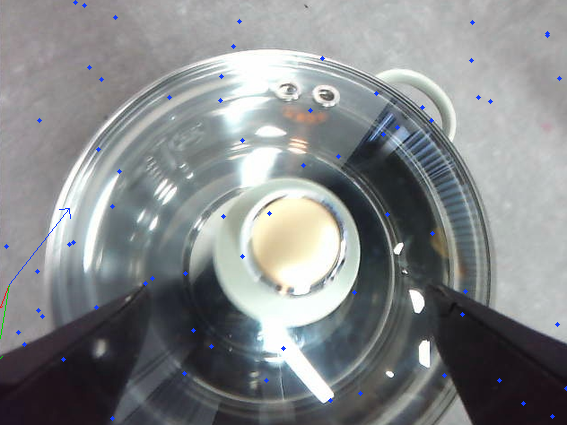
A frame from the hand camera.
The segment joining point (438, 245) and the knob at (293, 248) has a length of 12.7 cm.
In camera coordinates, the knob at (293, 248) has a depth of 17.4 cm.
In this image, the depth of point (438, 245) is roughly 25.9 cm.
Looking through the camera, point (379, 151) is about 27.7 cm away.
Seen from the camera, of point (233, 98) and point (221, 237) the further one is point (233, 98).
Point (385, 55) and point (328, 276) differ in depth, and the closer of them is point (328, 276).
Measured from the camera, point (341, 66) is 25.6 cm away.
